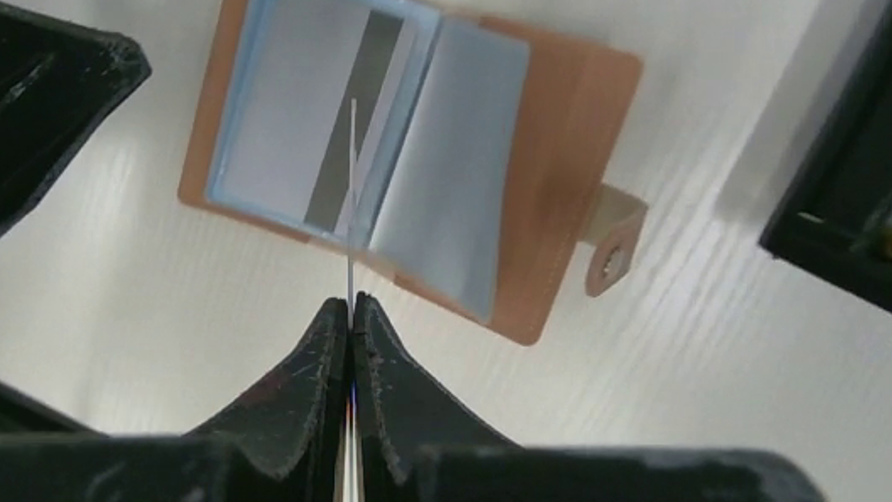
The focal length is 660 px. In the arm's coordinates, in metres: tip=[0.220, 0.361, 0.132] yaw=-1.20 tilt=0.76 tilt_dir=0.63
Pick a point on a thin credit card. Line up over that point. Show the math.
Thin credit card: pixel (352, 215)
Spot straight below the gripper: (426, 231)
Offset right in the image ≈ -0.030 m
Offset up in the image ≈ 0.005 m
Image right, in the arm's axes = (cos(yaw), sin(yaw)) = (cos(-1.20), sin(-1.20)) = (0.362, -0.932)
Image up, in the arm's axes = (-sin(yaw), cos(yaw)) = (0.932, 0.362)
Move = offset right × image right + offset up × image up = -0.030 × (0.362, -0.932) + 0.005 × (0.932, 0.362) = (-0.006, 0.030) m
Target = tip + move = (0.220, 0.361) + (-0.006, 0.030) = (0.214, 0.391) m
Length of the move = √((-0.006)² + 0.030²) = 0.031 m
Already lined up (within 0.02 m)? 0.031 ≥ 0.02, so no
